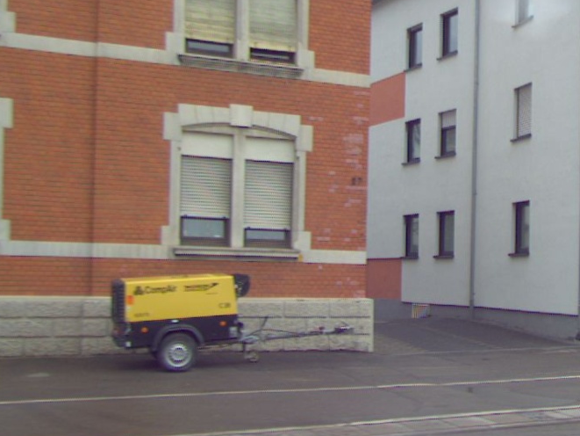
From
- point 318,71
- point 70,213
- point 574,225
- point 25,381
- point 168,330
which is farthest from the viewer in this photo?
point 574,225

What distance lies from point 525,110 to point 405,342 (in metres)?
7.17

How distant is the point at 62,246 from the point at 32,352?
1.70m

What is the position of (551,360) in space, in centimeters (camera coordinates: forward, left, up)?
(1446, -454, -239)

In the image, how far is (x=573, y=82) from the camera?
18.7 metres

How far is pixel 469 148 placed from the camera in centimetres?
2349

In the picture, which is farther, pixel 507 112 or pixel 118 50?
pixel 507 112

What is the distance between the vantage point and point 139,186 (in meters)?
15.3

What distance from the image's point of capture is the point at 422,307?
25.4 m

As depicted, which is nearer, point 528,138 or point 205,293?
point 205,293

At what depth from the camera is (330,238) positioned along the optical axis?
16.1 meters

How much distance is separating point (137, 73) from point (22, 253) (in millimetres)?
3384

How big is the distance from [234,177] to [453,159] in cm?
1029

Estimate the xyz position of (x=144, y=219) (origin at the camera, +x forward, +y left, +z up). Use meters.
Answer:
(15.25, 2.37, -0.04)

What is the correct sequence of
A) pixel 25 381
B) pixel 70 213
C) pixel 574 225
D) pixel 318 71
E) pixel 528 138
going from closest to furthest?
pixel 25 381 → pixel 70 213 → pixel 318 71 → pixel 574 225 → pixel 528 138

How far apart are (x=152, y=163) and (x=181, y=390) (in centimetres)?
500

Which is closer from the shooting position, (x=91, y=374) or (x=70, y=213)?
(x=91, y=374)

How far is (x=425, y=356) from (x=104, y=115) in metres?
6.65

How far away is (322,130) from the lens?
16110mm

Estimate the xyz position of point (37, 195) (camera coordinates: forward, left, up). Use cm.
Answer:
(1493, 397, 32)

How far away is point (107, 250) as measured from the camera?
49.5 feet

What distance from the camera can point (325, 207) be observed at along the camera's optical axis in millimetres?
16081

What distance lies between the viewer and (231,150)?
51.6 feet
